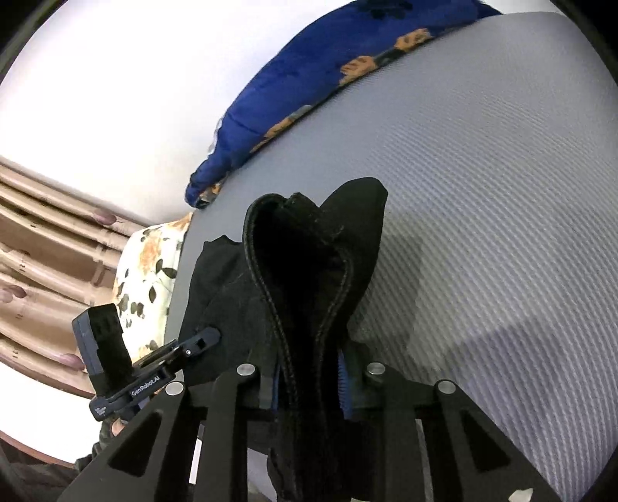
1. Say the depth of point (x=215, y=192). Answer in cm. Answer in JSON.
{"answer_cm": 59.2}
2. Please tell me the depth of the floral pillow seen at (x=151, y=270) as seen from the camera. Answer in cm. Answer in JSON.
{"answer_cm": 67.9}
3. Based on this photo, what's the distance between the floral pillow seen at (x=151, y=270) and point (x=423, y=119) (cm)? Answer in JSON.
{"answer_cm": 82.7}
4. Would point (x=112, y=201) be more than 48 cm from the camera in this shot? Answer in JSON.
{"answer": true}
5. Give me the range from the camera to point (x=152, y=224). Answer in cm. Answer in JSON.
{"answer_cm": 102.0}
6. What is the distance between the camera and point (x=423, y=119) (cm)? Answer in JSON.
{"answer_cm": 18.3}
